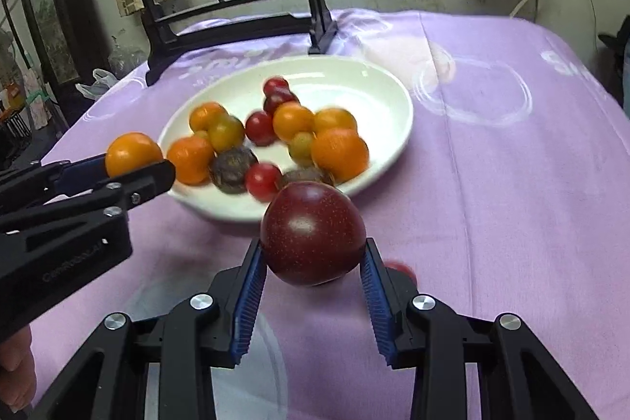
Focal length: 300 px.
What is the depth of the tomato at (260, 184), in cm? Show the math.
True size ≈ 2.9 cm
Opposite edges: (257, 199), (266, 162)
Size in pixels = √((266 − 257)² + (199 − 162)²) = 38 px
Depth = focal length × true size ÷ size in pixels = 300 × 2.9 ÷ 38 = 22.9 cm
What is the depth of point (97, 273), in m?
0.077
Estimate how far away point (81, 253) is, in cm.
7.1
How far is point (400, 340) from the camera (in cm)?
6.5
